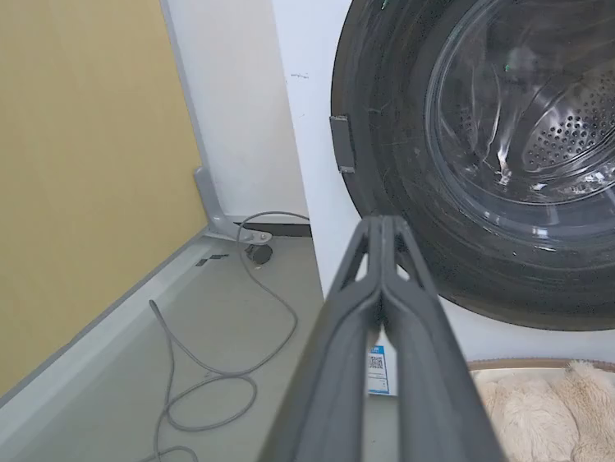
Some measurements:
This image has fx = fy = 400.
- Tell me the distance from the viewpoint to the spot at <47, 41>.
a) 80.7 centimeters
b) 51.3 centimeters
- a)
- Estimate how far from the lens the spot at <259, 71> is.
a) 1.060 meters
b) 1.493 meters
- a)
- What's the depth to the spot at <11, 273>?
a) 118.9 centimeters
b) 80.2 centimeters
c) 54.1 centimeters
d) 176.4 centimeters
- b)
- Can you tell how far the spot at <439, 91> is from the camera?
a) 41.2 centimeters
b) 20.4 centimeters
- a)
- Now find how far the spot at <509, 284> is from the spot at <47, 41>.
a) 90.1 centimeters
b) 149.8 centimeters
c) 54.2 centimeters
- a)
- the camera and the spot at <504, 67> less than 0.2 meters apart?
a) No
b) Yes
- a)
